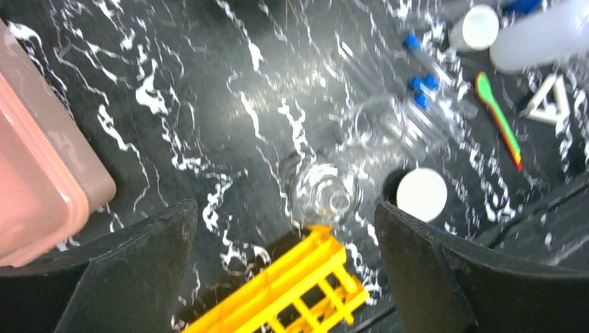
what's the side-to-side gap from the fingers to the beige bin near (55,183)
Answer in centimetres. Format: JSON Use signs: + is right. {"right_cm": -16.7}
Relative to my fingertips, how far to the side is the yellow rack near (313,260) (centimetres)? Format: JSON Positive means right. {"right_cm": 2.8}
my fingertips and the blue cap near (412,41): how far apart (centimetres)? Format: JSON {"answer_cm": 31.4}
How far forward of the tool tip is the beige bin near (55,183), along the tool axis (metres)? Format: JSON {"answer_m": 0.048}
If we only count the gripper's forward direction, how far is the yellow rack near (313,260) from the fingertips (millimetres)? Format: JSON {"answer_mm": 46}
